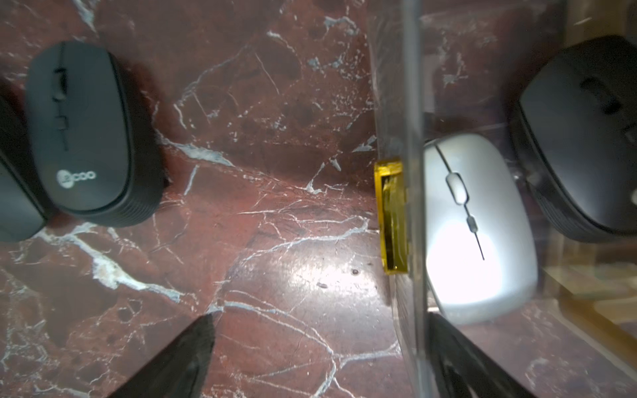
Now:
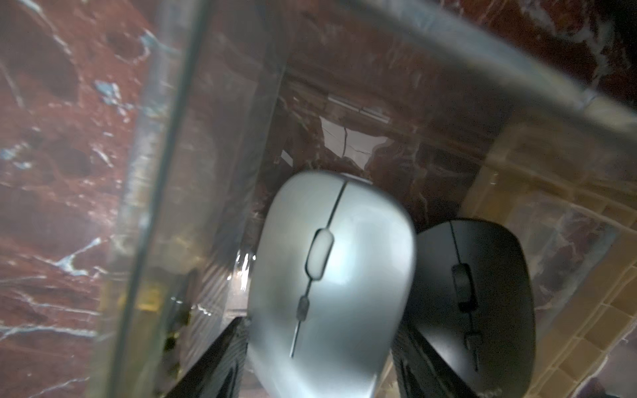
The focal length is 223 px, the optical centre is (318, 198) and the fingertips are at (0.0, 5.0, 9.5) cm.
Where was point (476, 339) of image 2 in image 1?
[635, 129]
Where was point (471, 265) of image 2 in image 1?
[596, 76]
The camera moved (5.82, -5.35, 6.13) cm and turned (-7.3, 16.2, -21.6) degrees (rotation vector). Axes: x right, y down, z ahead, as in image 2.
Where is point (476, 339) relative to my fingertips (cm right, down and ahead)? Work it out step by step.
Same point in image 1: (635, 129)
Lens distortion: small, but non-square pixels can throw off triangulation
Estimated depth ~ 9.7 cm
Right of the camera ~ 6.9 cm
Down from the camera ~ 5.7 cm
Offset = (right, down, depth) - fingertips = (6.9, 5.7, 9.7) - (0.0, 5.0, 9.5) = (6.9, 0.7, 0.2) cm
Would the fingertips close on that exact spot? no
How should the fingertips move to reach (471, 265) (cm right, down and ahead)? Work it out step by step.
Same point in image 1: (596, 76)
Lens distortion: small, but non-square pixels can throw off triangulation
Estimated depth ~ 9.6 cm
Right of the camera ~ 6.6 cm
Down from the camera ~ 2.7 cm
Offset = (right, down, depth) - fingertips = (6.6, 2.7, 9.6) - (0.0, 5.0, 9.5) = (6.6, -2.3, 0.1) cm
Would the fingertips close on that exact spot? no
